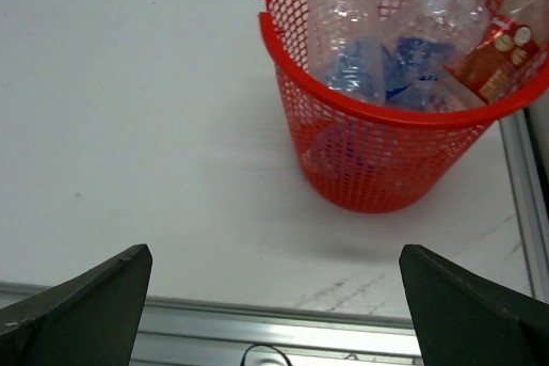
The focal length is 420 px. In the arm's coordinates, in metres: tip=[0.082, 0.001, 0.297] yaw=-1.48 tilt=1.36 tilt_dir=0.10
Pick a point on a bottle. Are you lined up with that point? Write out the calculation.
Bottle: at (528, 17)
Spot straight below the gripper: (298, 362)
Offset right in the picture ≈ 0.181 m
Offset up in the picture ≈ 0.200 m
Picture right, in the arm's axes = (cos(yaw), sin(yaw)) = (cos(-1.48), sin(-1.48)) = (0.091, -0.996)
Picture up, in the arm's axes = (-sin(yaw), cos(yaw)) = (0.996, 0.091)
Move = offset right × picture right + offset up × picture up = 0.181 × (0.091, -0.996) + 0.200 × (0.996, 0.091) = (0.216, -0.162) m
Target = tip + move = (0.082, 0.001) + (0.216, -0.162) = (0.298, -0.161) m
Distance to move = √(0.216² + (-0.162)²) = 0.270 m
Lined up (within 0.02 m)? 0.270 ≥ 0.02, so no
